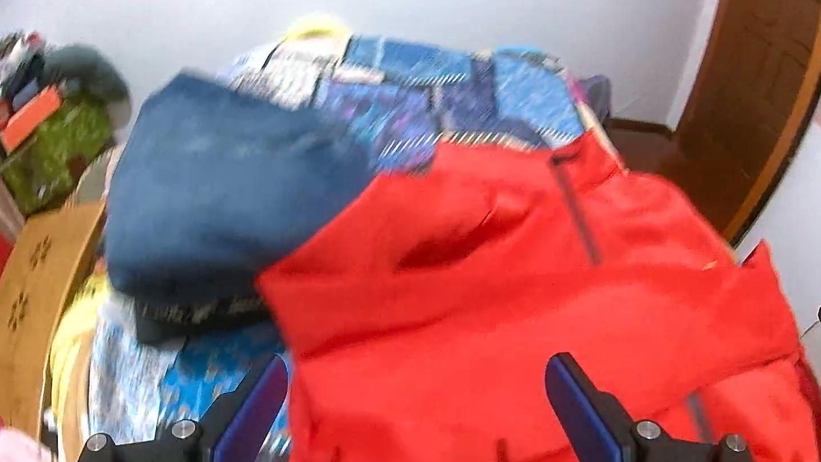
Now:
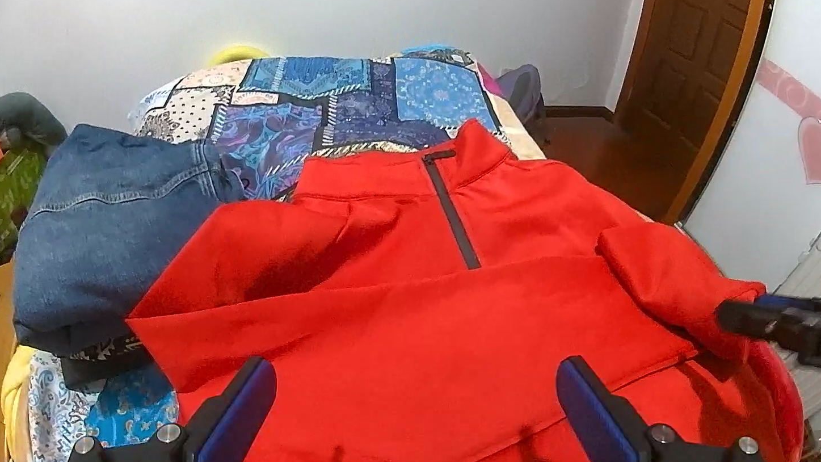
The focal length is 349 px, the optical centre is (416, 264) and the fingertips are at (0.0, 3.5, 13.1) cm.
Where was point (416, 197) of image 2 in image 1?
[545, 193]
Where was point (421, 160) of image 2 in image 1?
[549, 159]
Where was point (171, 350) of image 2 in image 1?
[308, 313]
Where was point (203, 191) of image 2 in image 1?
[339, 156]
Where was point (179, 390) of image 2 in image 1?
[304, 356]
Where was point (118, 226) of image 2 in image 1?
[248, 180]
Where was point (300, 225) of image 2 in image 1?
[456, 203]
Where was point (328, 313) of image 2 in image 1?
[475, 290]
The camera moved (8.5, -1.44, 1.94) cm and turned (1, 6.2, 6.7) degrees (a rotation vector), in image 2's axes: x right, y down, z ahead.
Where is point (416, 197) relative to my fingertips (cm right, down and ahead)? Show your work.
In image 1: (545, 193)
Lens distortion: too large to triangulate
Depth: about 32.1 cm
Right of the camera: about -0.1 cm
Down from the camera: about -6.3 cm
Offset = (right, down, depth) - fingertips = (-0.1, -6.3, 32.1) - (0.0, 3.5, 13.1) = (-0.1, -9.8, 19.0) cm
If I closed now, would that point be between the fingertips? no
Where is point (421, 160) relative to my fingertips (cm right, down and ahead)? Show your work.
In image 1: (549, 159)
Lens distortion: too large to triangulate
Depth: about 34.4 cm
Right of the camera: about 0.5 cm
Down from the camera: about -10.6 cm
Offset = (right, down, depth) - fingertips = (0.5, -10.6, 34.4) - (0.0, 3.5, 13.1) = (0.5, -14.1, 21.3) cm
If I closed now, would that point be between the fingertips? no
